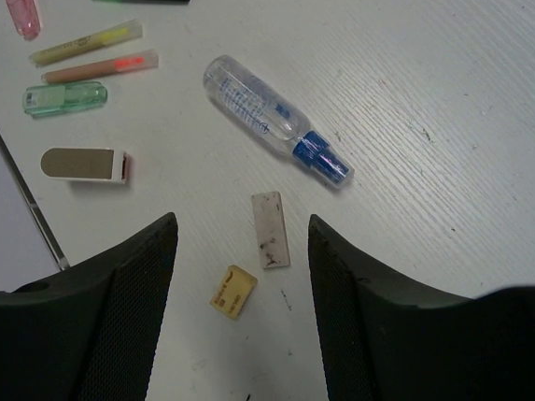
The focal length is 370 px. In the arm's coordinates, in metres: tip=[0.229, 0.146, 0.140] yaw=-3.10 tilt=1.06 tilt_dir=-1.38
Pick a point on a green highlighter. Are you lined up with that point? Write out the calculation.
Green highlighter: at (44, 101)
Spot straight below the gripper: (291, 230)
Error right in the picture ~ -0.225 m
Error up in the picture ~ 0.115 m
Picture right, in the arm's axes = (cos(yaw), sin(yaw)) = (cos(-3.10), sin(-3.10)) = (-0.999, -0.042)
Picture up, in the arm's axes = (-sin(yaw), cos(yaw)) = (0.042, -0.999)
Move = error right * picture right + error up * picture up = -0.225 * (-0.999, -0.042) + 0.115 * (0.042, -0.999) = (0.230, -0.105) m
Goal = tip + move = (0.229, 0.146) + (0.230, -0.105) = (0.459, 0.041) m
Length of the move = sqrt(0.230**2 + (-0.105)**2) = 0.253 m
Lined up (within 0.02 m)? 0.253 >= 0.02, so no
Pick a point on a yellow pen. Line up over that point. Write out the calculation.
Yellow pen: at (129, 31)
Spot straight below the gripper: (291, 230)
Error right in the picture ~ -0.145 m
Error up in the picture ~ 0.176 m
Picture right, in the arm's axes = (cos(yaw), sin(yaw)) = (cos(-3.10), sin(-3.10)) = (-0.999, -0.042)
Picture up, in the arm's axes = (-sin(yaw), cos(yaw)) = (0.042, -0.999)
Move = error right * picture right + error up * picture up = -0.145 * (-0.999, -0.042) + 0.176 * (0.042, -0.999) = (0.152, -0.170) m
Goal = tip + move = (0.229, 0.146) + (0.152, -0.170) = (0.381, -0.024) m
Length of the move = sqrt(0.152**2 + (-0.170)**2) = 0.228 m
Lined up already (within 0.02 m)? 0.228 >= 0.02, so no
